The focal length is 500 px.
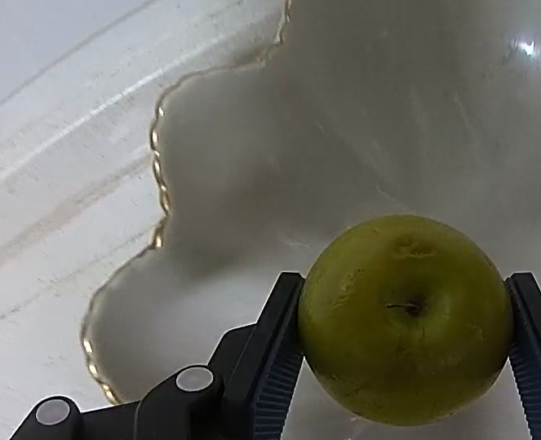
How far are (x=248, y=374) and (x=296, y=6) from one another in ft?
0.34

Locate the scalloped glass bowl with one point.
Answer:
(330,27)

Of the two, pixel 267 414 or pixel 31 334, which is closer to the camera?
pixel 267 414

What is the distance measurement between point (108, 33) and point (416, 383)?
0.15m

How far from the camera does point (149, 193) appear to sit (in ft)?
0.71

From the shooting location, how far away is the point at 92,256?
21.6 centimetres

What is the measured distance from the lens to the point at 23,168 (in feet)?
0.63

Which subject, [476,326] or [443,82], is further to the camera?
[443,82]

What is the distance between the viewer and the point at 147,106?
19.2 centimetres

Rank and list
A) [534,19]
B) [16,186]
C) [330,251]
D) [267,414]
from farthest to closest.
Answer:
1. [16,186]
2. [534,19]
3. [330,251]
4. [267,414]

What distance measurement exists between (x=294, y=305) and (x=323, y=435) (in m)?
0.07

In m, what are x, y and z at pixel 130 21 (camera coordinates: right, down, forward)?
(-0.054, -0.068, 0.167)

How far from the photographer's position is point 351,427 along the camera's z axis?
15.4 cm

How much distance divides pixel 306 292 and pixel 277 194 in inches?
2.28

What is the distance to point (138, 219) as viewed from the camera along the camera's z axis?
0.702ft

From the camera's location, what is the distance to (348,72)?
15.0 centimetres

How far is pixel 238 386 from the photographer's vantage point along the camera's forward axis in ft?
0.26

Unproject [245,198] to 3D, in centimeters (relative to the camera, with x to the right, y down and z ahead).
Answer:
(-0.8, -0.6, 15.0)
